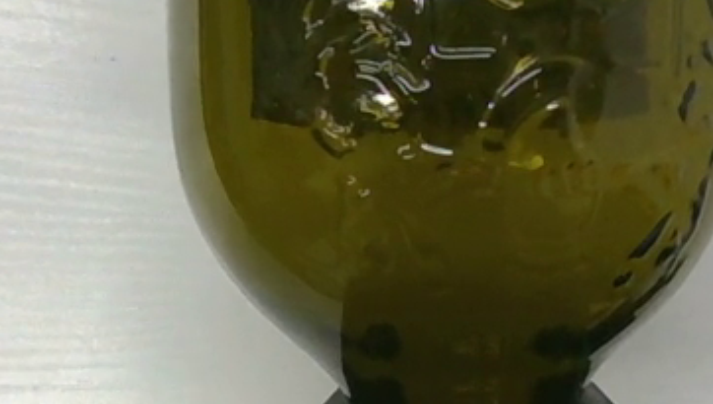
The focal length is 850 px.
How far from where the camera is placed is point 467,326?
0.10m

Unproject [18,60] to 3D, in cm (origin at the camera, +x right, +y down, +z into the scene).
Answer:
(-7.4, -3.1, 20.6)

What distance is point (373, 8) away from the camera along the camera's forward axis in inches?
3.90

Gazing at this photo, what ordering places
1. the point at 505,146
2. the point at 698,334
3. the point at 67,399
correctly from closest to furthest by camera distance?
the point at 505,146 → the point at 67,399 → the point at 698,334

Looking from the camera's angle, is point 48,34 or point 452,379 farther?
point 48,34

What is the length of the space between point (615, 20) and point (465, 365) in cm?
4.5

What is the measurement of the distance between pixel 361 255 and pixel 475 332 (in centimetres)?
1.7

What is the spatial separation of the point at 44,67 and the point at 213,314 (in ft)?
0.22

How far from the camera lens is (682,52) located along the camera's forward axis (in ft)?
0.33

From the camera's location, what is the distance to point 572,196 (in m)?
0.10

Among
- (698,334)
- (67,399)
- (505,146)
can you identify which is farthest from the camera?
(698,334)

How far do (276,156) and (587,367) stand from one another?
0.05 meters

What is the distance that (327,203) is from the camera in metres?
0.10

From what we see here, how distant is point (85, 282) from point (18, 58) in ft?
0.17

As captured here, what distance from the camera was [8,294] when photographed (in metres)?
0.20

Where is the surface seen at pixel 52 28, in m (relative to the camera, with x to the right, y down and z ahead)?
(-0.067, -0.038, 0.208)

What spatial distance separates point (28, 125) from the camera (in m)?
0.21

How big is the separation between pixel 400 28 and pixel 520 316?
36mm

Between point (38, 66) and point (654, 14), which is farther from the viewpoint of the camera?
point (38, 66)

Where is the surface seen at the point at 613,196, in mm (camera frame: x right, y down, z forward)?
(30, -1, 97)

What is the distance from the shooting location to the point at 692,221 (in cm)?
10.2

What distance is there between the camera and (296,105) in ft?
0.34

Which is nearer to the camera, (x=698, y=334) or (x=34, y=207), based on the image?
(x=34, y=207)
